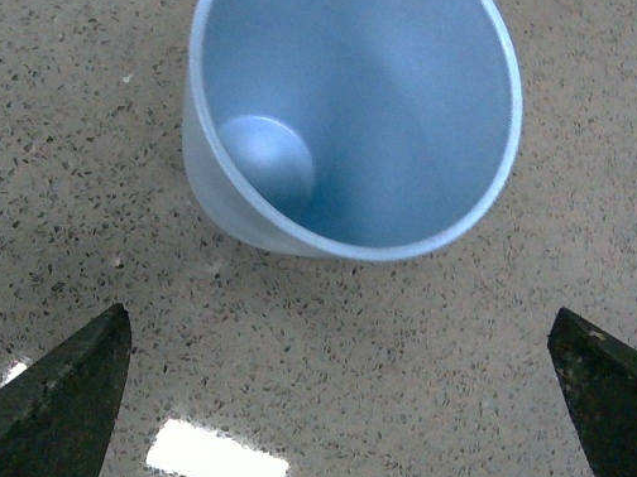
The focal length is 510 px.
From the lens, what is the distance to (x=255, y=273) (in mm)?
203

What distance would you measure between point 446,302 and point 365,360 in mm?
48

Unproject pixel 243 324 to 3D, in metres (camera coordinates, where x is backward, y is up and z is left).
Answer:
(-0.199, -0.034, 0.030)

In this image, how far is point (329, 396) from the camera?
21.0 centimetres

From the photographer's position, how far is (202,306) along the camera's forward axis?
0.194 meters

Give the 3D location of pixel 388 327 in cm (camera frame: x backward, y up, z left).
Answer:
(-22.3, -3.9, -3.0)

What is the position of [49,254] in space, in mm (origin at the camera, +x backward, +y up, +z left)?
(-174, -6, 96)

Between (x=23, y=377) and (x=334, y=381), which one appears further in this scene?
(x=334, y=381)

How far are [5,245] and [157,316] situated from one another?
58 millimetres

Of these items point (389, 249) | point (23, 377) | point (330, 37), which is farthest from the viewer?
point (330, 37)

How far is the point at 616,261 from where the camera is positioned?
0.277 meters

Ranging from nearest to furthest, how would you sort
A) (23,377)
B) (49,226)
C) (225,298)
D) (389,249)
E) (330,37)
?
(23,377), (389,249), (330,37), (49,226), (225,298)

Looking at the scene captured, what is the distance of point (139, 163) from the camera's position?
189mm

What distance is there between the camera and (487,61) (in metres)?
0.126

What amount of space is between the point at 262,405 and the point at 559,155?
0.647 ft

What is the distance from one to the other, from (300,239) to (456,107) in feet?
0.218

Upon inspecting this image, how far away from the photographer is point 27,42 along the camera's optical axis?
178 mm

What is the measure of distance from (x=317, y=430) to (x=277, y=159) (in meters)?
0.113

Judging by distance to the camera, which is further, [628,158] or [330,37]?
[628,158]

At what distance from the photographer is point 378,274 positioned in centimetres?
22.3

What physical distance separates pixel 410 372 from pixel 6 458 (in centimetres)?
18.4

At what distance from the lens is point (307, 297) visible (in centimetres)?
21.0

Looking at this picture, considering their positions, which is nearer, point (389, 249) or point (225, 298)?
point (389, 249)
